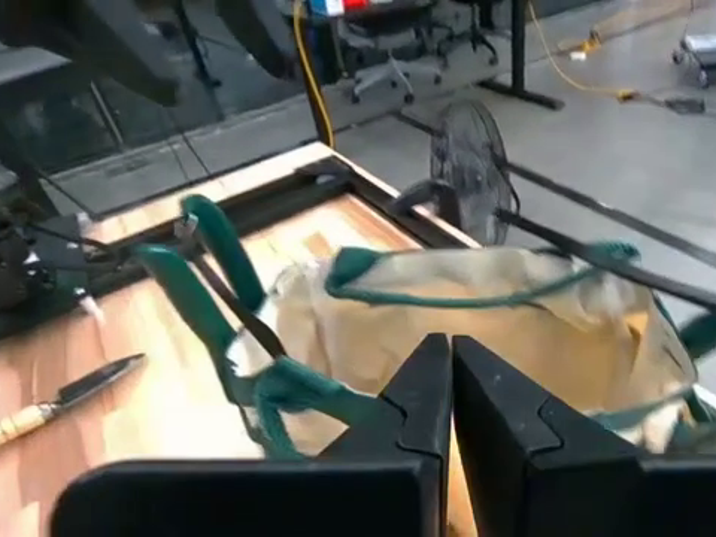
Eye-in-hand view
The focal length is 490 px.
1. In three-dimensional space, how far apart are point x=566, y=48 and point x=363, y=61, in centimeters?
~163.4 cm.
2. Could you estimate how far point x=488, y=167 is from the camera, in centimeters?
~173.8 cm.
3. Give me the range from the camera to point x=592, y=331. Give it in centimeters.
~23.1 cm.
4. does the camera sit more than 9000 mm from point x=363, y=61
No.
